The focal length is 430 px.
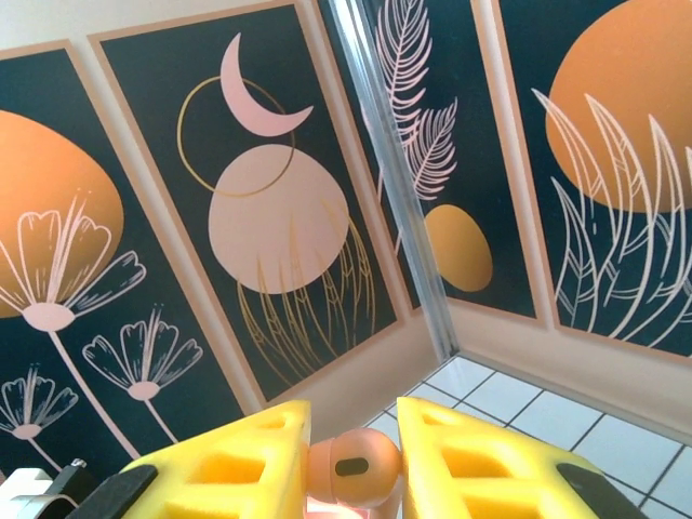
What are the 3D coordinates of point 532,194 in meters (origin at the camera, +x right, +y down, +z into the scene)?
(0.271, -0.101, 0.616)

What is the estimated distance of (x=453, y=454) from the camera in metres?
0.070

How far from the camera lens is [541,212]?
61.8cm

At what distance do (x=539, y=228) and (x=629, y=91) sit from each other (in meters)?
0.222

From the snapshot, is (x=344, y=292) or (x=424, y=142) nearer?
(x=424, y=142)

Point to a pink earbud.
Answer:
[351,467]

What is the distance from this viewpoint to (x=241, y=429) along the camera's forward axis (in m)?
0.075

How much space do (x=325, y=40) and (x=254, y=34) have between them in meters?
0.129

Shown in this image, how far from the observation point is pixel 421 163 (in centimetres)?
78.4

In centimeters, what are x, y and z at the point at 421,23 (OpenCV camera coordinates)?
(11.5, -36.7, 64.6)

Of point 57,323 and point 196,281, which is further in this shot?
point 196,281

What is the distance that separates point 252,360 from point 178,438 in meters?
0.165

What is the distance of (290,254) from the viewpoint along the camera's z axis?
75.1 centimetres

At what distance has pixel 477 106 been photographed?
0.628m

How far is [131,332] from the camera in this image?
632 mm

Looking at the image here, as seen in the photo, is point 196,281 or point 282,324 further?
point 282,324

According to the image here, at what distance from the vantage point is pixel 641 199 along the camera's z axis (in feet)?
1.631

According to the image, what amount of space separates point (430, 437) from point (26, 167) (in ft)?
2.147
